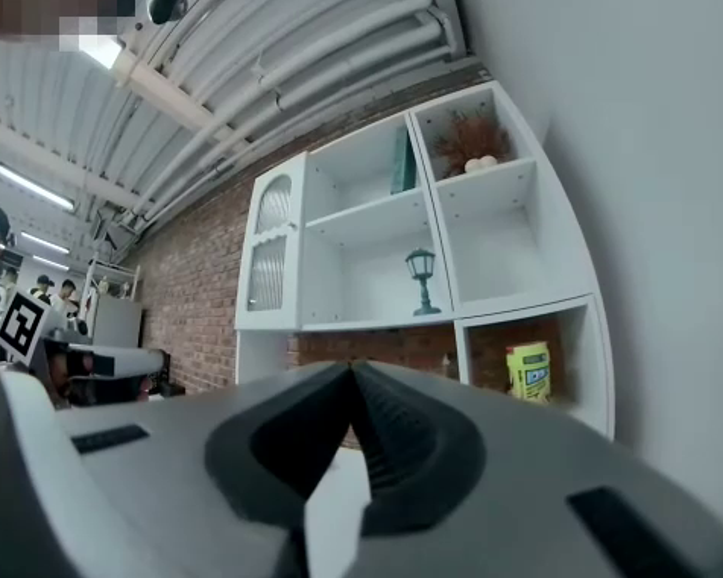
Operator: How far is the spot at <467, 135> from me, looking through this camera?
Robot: Looks like 53.5 centimetres.
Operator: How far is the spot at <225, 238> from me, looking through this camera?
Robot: Looks like 148.3 centimetres.
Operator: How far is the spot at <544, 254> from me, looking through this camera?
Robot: Looks like 56.0 centimetres.
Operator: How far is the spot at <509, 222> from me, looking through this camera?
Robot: Looks like 65.2 centimetres.
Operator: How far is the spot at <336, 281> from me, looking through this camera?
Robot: Looks like 85.1 centimetres.
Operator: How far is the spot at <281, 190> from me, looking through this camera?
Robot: Looks like 79.1 centimetres.
